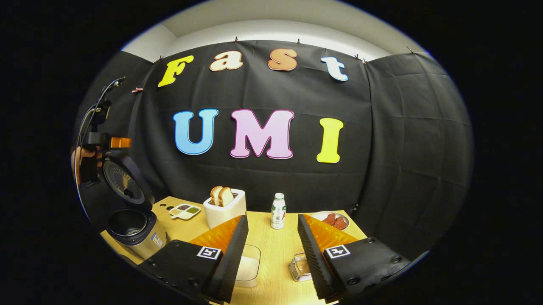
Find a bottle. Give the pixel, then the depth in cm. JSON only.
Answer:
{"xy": [278, 211], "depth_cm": 54.0}

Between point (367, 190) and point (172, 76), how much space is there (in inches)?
69.29

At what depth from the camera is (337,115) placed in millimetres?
796

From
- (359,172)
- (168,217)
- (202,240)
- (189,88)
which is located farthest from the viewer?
(359,172)

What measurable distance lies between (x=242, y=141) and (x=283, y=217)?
20.32 inches

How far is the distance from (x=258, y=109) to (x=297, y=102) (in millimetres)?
242

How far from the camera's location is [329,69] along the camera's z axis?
77.5 cm

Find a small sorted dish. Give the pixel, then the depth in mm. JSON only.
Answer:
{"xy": [185, 210], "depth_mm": 573}

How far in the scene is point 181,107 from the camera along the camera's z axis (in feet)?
2.299

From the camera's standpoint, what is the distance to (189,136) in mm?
732

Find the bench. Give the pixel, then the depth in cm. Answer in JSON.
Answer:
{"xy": [275, 250], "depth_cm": 40.4}

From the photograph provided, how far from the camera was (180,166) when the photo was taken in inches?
29.13

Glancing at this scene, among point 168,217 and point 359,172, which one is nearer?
point 168,217

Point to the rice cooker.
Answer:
(136, 226)

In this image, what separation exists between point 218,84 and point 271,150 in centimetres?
60.6

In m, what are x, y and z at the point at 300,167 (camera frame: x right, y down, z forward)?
(0.172, 0.077, 0.806)

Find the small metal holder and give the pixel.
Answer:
(300,266)

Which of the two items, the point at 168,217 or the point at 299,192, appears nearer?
the point at 168,217

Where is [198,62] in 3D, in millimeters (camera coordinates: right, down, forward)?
(-559, -801, 677)

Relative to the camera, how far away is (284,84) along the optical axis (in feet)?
2.513

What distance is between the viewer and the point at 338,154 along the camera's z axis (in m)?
0.816

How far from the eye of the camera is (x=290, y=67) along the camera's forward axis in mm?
765
